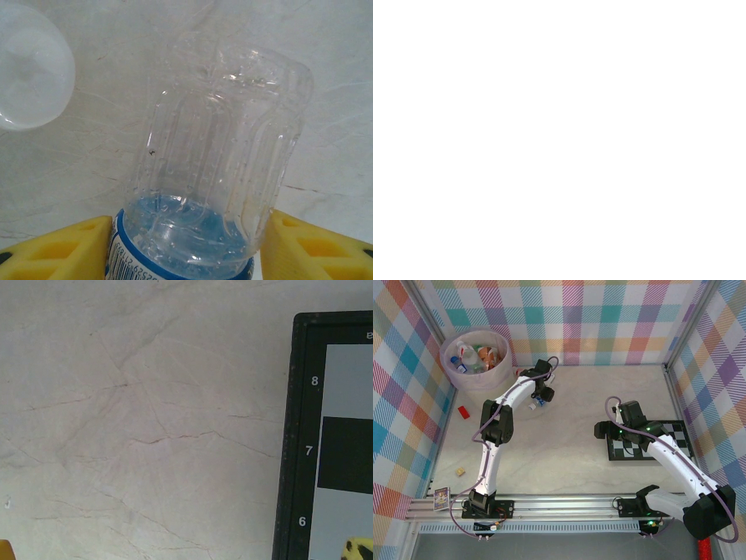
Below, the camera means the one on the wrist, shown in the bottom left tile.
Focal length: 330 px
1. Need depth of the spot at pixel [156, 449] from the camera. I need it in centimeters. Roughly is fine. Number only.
26
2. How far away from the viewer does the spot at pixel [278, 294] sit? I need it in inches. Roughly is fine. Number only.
10
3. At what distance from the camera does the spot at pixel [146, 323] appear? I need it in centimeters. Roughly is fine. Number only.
27
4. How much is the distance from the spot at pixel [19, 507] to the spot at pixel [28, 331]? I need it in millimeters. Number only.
165
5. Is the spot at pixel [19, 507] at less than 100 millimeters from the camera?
No
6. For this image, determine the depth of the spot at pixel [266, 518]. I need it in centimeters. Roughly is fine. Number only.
23
